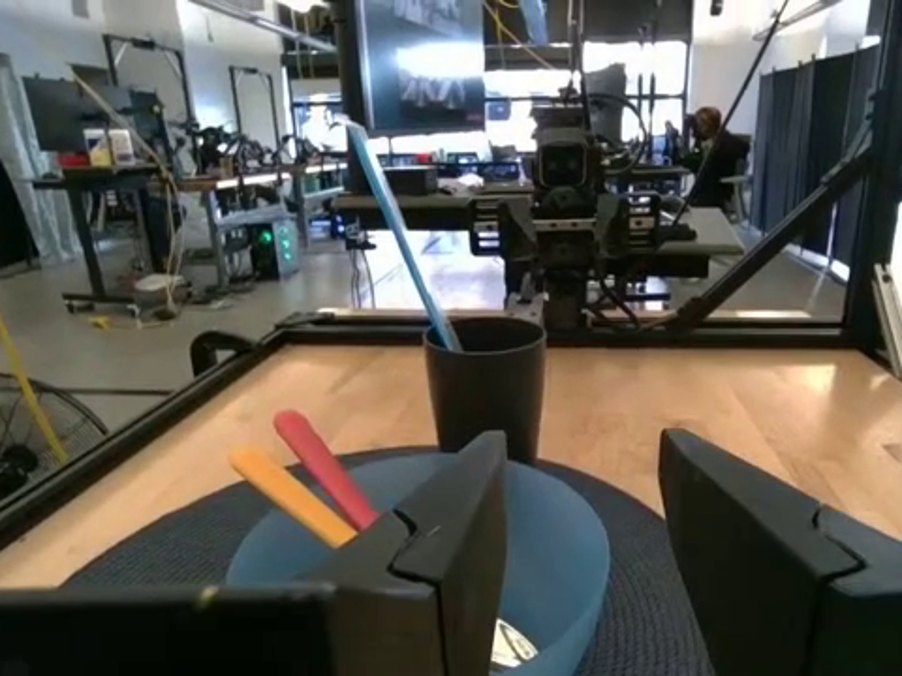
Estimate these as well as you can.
> Measure the sideways offset of the pink handle at 290,423 from the jaws. Use inches. Use signs: + is left.
+5.6
> How big is the gap between the gripper tips and the yellow handle at 252,462, in inches?
10.0
> What is the remaining forward travel for the fingers to reach the pink handle at 290,423, in inches?
8.2
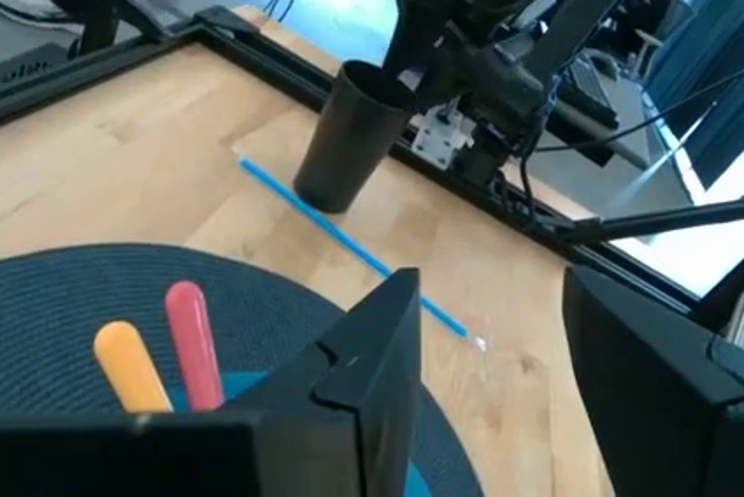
> Measure the sideways offset of the pink handle at 188,318 from the jaws. Use inches. Count left as positive.
+4.9
> How big is the gap between the gripper tips and the yellow handle at 118,346, in inches?
7.8
> What is the remaining forward travel for the fingers to reach the pink handle at 188,318, in inches?
5.1
